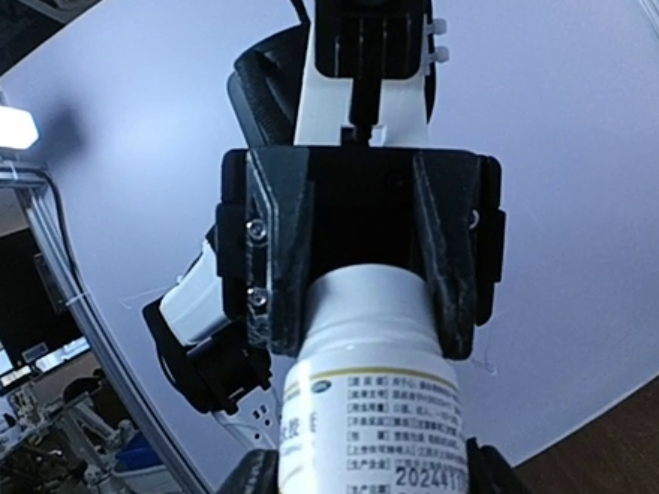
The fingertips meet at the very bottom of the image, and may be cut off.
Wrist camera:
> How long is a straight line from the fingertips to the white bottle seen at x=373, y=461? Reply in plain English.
The straight-line distance between the gripper tips and the white bottle is 2.8 cm.
